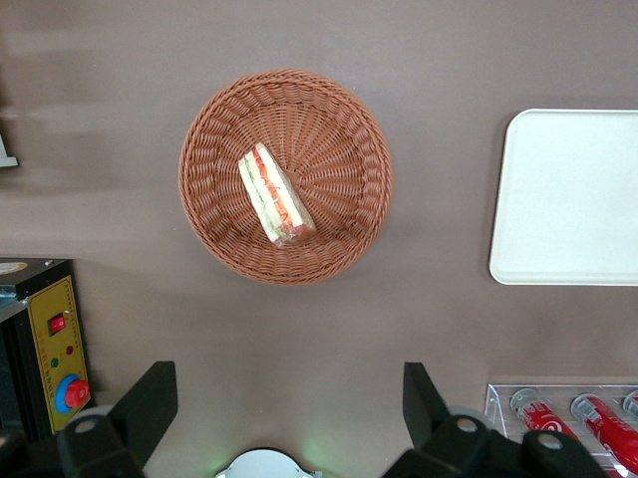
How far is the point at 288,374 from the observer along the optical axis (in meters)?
0.672

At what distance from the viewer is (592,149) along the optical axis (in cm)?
56.2

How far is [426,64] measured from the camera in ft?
1.761

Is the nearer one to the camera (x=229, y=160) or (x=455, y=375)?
(x=229, y=160)

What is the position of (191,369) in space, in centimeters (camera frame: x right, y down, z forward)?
(-22.7, 22.0, 67.2)

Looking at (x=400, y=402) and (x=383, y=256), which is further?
(x=400, y=402)

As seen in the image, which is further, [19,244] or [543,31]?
[19,244]

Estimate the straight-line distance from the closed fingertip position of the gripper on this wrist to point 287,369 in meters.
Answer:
0.535

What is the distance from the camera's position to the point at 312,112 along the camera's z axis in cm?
54.1

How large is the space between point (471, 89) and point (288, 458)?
680 mm

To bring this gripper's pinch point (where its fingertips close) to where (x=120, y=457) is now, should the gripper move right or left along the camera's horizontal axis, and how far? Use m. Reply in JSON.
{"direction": "left", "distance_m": 0.033}

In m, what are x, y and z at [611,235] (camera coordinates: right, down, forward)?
(0.450, -0.014, 0.596)

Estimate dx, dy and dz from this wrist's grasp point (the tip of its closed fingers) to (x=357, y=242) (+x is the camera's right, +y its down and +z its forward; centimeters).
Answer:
(6.3, -5.5, 39.4)

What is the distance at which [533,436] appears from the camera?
0.321 feet

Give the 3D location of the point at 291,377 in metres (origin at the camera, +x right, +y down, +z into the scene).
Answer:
(-0.053, 0.234, 0.674)

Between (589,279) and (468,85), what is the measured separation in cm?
36.6

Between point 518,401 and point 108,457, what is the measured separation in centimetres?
72.7

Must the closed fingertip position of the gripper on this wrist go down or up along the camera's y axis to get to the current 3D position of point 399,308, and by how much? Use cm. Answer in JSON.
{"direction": "down", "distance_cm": 5.3}

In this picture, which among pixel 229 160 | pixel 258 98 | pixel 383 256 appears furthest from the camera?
pixel 383 256

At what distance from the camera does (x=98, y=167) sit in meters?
0.581

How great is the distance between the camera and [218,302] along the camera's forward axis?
25.06 inches

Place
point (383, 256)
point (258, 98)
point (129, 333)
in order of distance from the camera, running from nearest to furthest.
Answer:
1. point (258, 98)
2. point (383, 256)
3. point (129, 333)

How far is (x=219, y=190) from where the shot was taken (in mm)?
574

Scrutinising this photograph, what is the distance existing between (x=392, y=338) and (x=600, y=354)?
357 mm

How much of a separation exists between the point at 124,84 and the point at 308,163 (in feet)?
0.943

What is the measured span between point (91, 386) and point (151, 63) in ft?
1.826

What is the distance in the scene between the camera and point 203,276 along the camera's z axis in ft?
2.048
